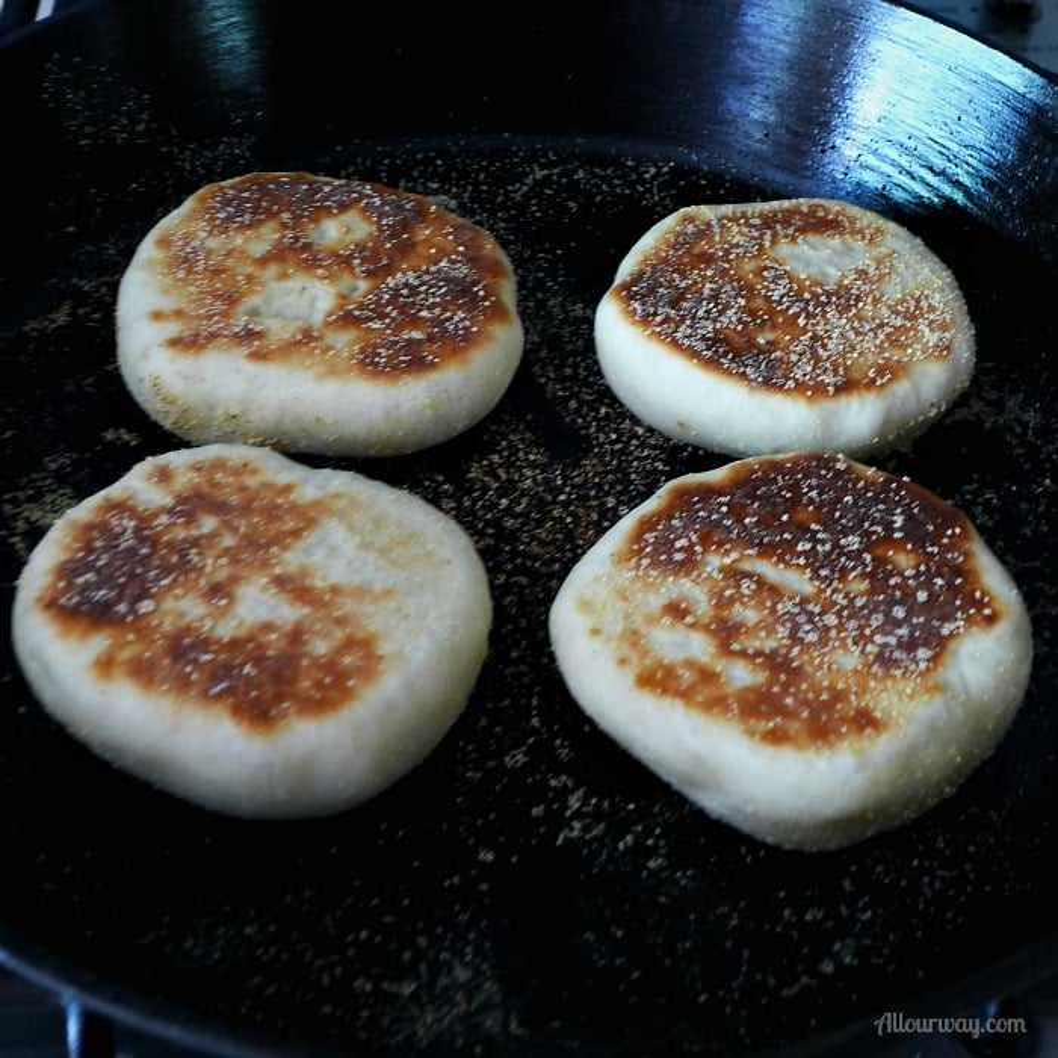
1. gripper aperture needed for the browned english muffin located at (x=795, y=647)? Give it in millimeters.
93 millimeters.
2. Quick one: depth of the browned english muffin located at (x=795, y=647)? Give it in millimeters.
374 millimeters.
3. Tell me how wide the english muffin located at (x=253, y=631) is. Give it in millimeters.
92 millimeters.
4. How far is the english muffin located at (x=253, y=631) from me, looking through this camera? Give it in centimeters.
37.2 centimeters.
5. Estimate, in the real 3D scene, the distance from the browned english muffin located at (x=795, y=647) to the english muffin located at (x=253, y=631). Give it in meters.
0.105 meters.
